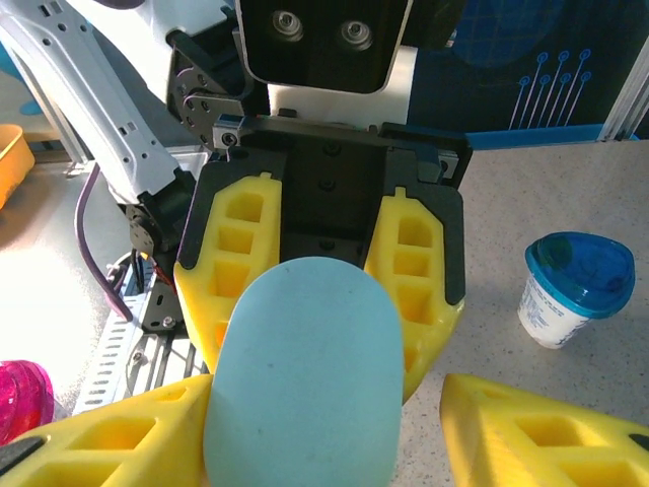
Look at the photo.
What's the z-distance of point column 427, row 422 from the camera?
388mm
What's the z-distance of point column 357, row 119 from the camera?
151mm
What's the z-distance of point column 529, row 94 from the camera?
721mm
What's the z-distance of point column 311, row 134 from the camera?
137mm
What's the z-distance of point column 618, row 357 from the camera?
426mm
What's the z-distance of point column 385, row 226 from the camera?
121mm
